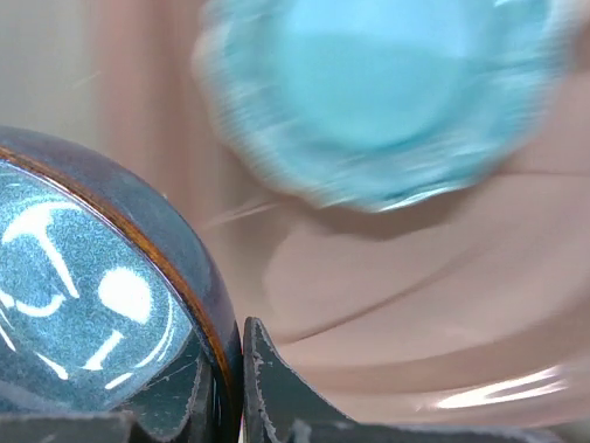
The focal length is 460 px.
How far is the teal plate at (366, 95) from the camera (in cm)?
32.0
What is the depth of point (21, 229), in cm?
16.1
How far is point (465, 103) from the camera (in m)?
0.279
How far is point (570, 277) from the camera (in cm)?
31.0
